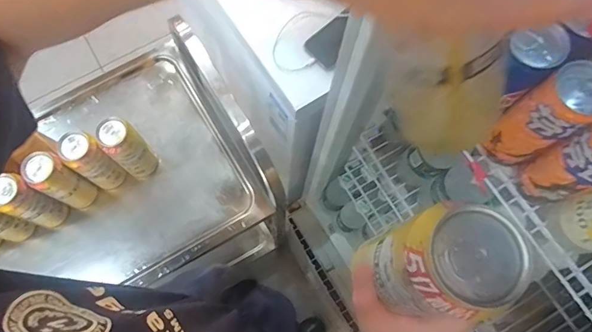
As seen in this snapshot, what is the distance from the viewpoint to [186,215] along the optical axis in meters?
0.835

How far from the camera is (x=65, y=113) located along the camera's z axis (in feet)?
2.946

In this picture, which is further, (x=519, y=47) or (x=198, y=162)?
(x=198, y=162)

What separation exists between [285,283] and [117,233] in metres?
0.761

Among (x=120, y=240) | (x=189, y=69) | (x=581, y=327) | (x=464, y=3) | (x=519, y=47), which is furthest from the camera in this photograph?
(x=189, y=69)

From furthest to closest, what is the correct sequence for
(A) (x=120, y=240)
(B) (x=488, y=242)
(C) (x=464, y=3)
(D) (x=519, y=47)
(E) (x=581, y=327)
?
(A) (x=120, y=240), (E) (x=581, y=327), (D) (x=519, y=47), (B) (x=488, y=242), (C) (x=464, y=3)

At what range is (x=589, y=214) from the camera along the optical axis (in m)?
0.437

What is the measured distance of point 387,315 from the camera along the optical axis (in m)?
0.311

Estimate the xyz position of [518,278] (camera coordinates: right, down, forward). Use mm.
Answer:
(113, 58, 221)

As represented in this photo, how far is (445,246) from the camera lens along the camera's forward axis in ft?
0.724

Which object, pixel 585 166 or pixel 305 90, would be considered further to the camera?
pixel 305 90

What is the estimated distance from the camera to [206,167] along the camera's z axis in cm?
87.5

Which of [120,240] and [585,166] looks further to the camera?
[120,240]

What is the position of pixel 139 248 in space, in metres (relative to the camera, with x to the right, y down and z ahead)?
(-0.309, 0.162, 0.808)

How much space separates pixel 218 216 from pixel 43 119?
0.444 meters

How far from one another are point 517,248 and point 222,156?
70.8 cm

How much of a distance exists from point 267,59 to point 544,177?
1.694 ft

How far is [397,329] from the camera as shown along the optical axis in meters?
0.310

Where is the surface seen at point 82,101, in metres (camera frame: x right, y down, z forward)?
(-0.475, -0.143, 0.914)

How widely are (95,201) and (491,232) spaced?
2.656 feet

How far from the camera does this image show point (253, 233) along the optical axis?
1.370 meters

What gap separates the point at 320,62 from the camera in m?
0.792

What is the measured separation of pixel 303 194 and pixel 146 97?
1.754 ft
